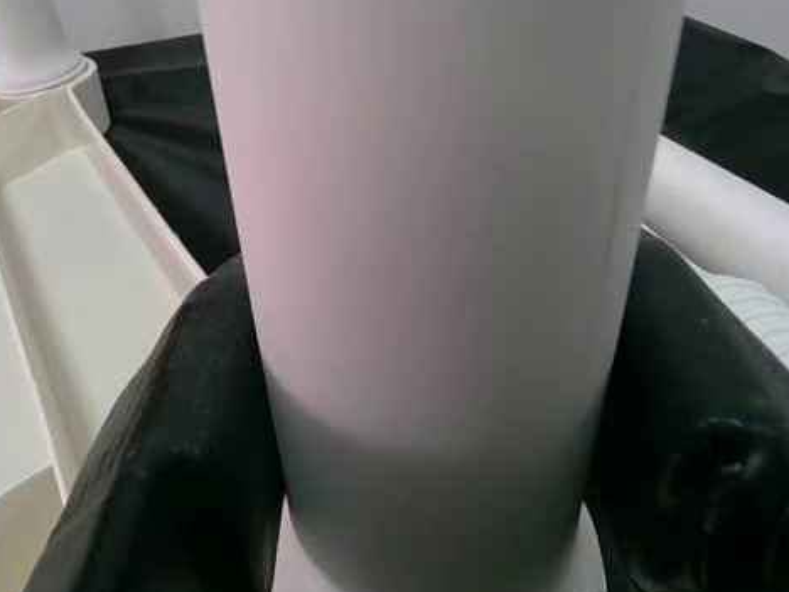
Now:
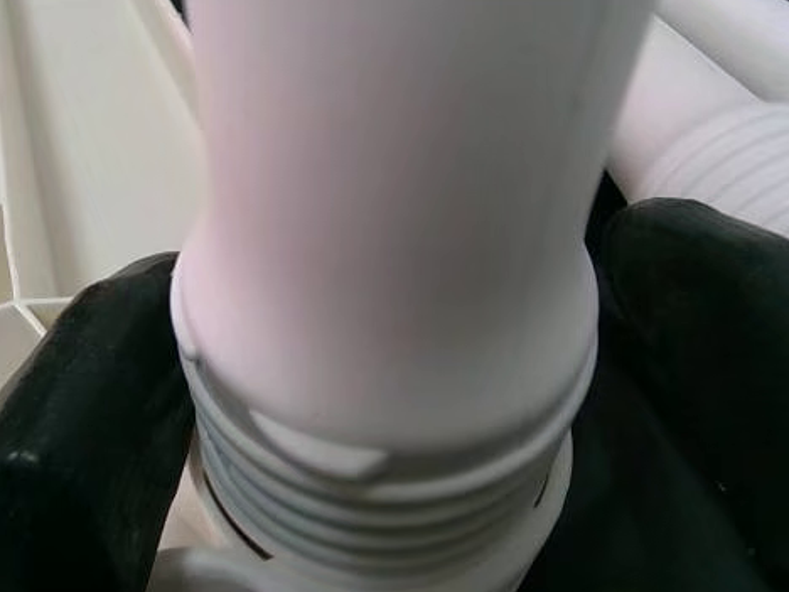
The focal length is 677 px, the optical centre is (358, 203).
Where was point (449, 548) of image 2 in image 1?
out of view
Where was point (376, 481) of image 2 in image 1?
out of view
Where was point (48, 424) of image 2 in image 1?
on the gripper
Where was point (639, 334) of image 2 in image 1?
on the gripper
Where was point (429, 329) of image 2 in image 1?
out of view
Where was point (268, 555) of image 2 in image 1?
out of view
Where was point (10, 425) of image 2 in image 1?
on the gripper
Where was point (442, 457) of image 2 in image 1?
out of view
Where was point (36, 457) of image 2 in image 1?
on the gripper
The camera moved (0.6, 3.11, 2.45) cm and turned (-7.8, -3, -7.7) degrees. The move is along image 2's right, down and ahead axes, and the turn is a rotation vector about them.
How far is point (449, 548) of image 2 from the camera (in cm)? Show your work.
Same point in image 1: out of view, so can't triangulate
Depth by eye ≈ 6.5 cm
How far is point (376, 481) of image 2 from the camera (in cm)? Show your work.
Same point in image 1: out of view, so can't triangulate
Depth by eye ≈ 5.8 cm
